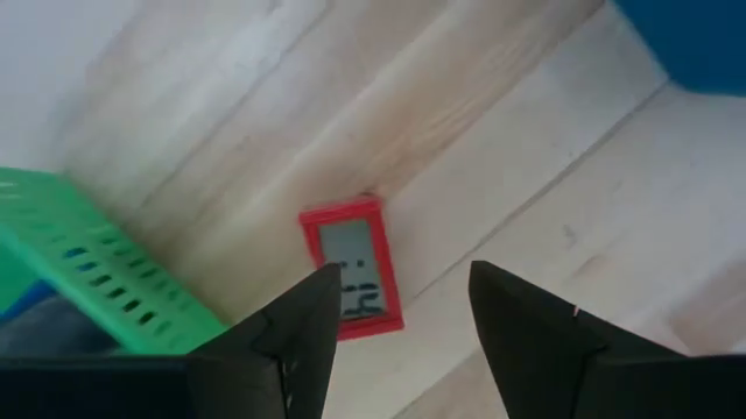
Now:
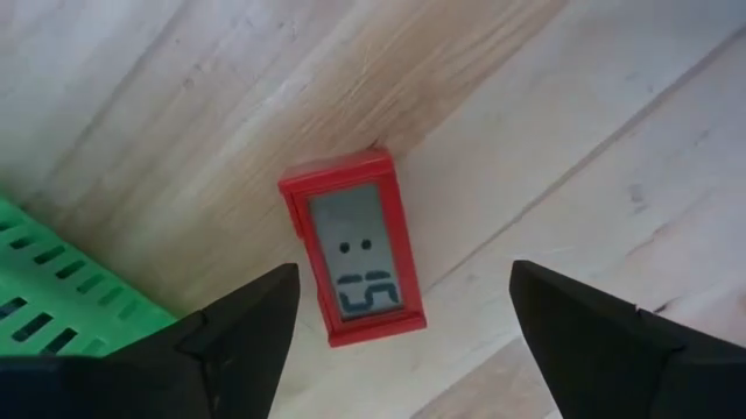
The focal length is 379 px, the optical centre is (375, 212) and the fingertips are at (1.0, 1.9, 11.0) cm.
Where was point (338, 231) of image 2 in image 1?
[339, 252]
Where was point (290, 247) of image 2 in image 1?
[305, 265]
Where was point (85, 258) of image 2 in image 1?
[158, 266]
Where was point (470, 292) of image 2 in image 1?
[442, 304]
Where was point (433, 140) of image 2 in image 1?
[410, 188]
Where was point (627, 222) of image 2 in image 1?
[564, 253]
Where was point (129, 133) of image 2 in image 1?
[198, 179]
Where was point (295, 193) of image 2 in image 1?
[309, 224]
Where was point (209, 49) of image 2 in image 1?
[255, 126]
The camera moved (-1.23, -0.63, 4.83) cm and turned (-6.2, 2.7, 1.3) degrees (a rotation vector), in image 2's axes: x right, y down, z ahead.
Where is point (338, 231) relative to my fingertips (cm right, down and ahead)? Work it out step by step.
Same point in image 1: (339, 252)
Lens distortion: small
Corrected for the turn = (339, 252) rotated by (6.2, -2.7, -1.3) degrees = (322, 212)
Disparity in y = 212 - 231 = -19 px
Pixels from centre = 212 - 212 = 0 px
Depth = (focal length * move down - pixels from centre * move ahead) / disparity = (379 * (-0.63) - 0 * 4.83) / (-19) = (-238.77 - 0) / (-19) = -238.77 / (-19) = 12.6 cm
Right of the camera = (x - centre x) * depth / focal length = (338 - 375) * 12.6 / 379 = -1.2 cm
Down from the camera = (y - centre y) * depth / focal length = (231 - 212) * 12.6 / 379 = 0.6 cm
Offset = (right, down, depth) - fingertips = (-1.2, 0.6, 12.6) - (1.0, 1.9, 11.0) = (-2.2, -1.3, 1.6) cm
Between the fingers? no
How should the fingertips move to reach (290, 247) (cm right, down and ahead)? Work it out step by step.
Same point in image 1: (305, 265)
Lens distortion: small
Corrected for the turn = (305, 265) rotated by (6.2, -2.7, -1.3) degrees = (288, 226)
Disparity in y = 226 - 247 = -21 px
Pixels from centre = 226 - 212 = 14 px
Depth = (focal length * move down - pixels from centre * move ahead) / disparity = (379 * (-0.63) - 14 * 4.83) / (-21) = (-238.77 - 67.62) / (-21) = -306.39 / (-21) = 14.6 cm
Right of the camera = (x - centre x) * depth / focal length = (290 - 375) * 14.6 / 379 = -3.3 cm
Down from the camera = (y - centre y) * depth / focal length = (247 - 212) * 14.6 / 379 = 1.3 cm
Offset = (right, down, depth) - fingertips = (-3.3, 1.3, 14.6) - (1.0, 1.9, 11.0) = (-4.3, -0.6, 3.6) cm
Between the fingers? no
